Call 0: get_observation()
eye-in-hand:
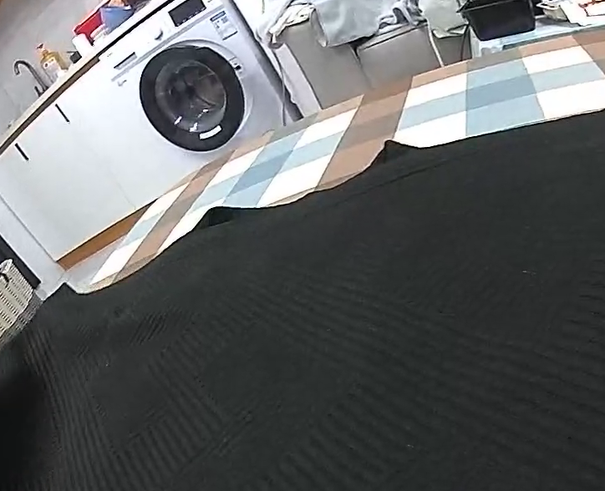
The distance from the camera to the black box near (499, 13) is 1.202 m.
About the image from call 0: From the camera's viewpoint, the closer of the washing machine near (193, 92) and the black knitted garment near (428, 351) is the black knitted garment.
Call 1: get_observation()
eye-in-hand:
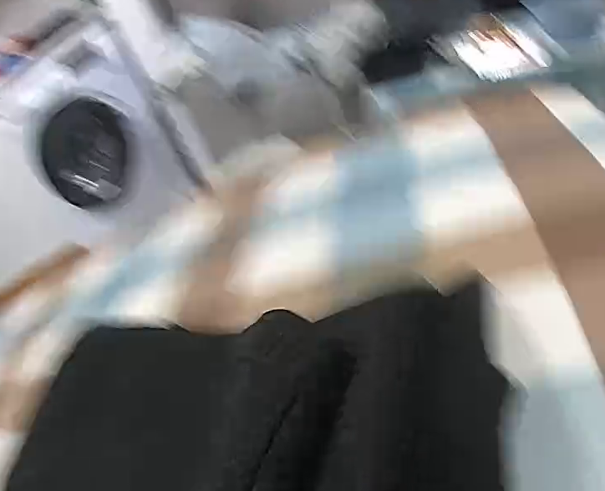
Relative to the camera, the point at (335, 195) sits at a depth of 0.460 m.
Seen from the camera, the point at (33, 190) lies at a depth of 2.603 m.
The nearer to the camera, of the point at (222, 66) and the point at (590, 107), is the point at (590, 107).
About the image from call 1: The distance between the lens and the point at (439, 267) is 0.305 m.
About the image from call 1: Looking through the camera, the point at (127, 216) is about 2.620 m away.
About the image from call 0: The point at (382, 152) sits 0.462 m from the camera.
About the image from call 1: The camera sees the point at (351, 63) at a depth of 1.841 m.
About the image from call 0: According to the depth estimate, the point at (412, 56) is 1.967 m from the camera.
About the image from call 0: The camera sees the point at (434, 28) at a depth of 1.847 m.
